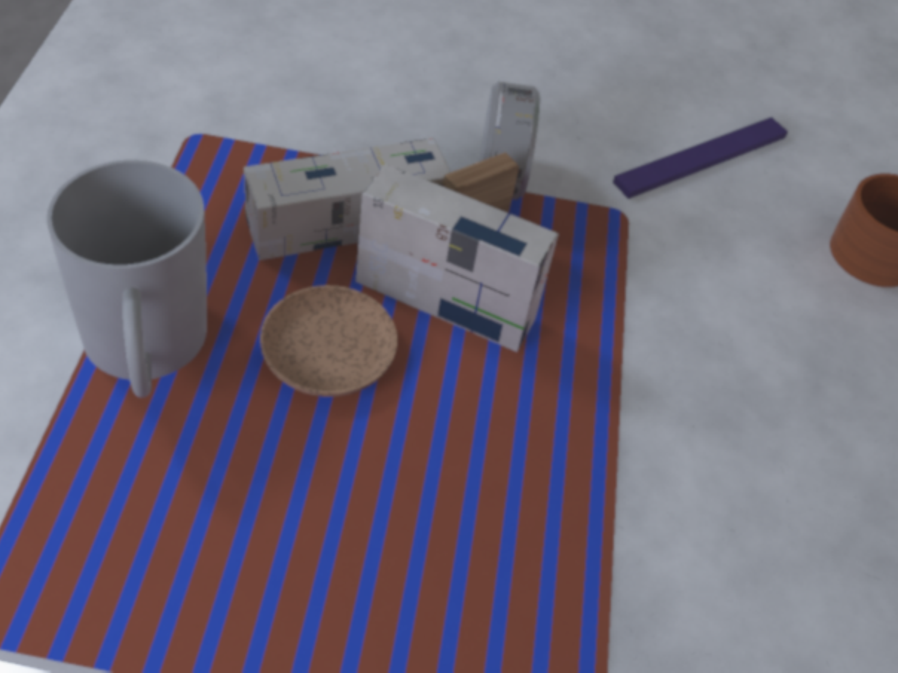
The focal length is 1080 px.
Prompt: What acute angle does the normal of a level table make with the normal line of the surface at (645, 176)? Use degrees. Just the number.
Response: 1

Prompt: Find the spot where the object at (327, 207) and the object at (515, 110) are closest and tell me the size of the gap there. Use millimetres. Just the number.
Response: 25

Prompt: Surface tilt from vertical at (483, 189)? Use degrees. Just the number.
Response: 0

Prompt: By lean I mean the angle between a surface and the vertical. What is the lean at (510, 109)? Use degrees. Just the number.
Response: 73

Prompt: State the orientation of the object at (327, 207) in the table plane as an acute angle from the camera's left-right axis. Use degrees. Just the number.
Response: 20

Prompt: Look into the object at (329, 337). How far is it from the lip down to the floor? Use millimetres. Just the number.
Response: 12

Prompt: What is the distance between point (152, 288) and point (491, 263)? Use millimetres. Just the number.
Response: 208

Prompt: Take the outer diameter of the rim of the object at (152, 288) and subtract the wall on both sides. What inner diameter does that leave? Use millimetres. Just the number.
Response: 84

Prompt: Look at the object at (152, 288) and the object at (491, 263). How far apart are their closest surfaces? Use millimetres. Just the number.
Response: 103

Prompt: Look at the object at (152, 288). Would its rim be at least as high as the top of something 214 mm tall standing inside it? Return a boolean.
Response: False

